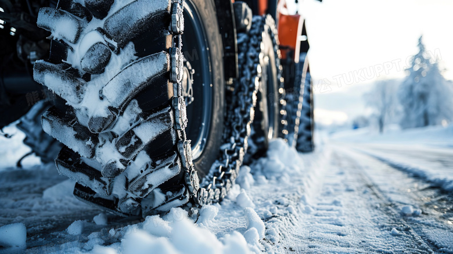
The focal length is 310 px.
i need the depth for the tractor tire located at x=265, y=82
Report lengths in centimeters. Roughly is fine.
Roughly 326 centimeters.
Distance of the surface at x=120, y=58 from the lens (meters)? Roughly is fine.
Somewhere near 1.63 meters.
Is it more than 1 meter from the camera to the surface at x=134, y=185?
yes
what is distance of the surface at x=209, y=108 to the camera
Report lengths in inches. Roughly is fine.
The surface at x=209, y=108 sits about 94 inches away.
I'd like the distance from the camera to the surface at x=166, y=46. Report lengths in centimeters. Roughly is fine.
I'd say 167 centimeters.
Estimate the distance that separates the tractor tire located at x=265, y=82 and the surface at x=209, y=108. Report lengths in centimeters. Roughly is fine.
That's roughly 107 centimeters.
